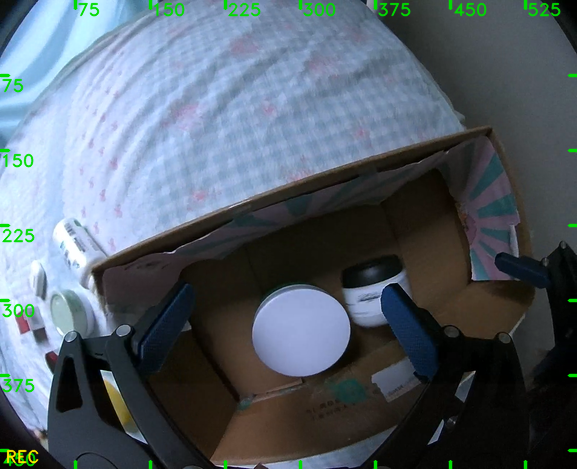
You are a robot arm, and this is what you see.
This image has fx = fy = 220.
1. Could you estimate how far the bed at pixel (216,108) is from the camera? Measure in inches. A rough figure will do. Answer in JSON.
{"result_in": 8}
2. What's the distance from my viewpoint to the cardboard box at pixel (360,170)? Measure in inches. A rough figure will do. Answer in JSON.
{"result_in": 4}
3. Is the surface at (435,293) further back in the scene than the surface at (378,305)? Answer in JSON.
{"result": true}
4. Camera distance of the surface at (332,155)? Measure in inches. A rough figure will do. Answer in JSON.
{"result_in": 8}
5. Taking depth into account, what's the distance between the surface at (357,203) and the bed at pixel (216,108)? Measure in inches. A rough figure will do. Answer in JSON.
{"result_in": 7}
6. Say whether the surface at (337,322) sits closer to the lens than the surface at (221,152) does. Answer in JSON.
{"result": true}
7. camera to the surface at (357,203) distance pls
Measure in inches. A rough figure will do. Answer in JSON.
{"result_in": 7}
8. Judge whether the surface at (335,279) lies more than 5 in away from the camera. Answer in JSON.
{"result": true}
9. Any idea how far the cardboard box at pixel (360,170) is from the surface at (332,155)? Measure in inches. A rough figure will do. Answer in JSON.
{"result_in": 4}
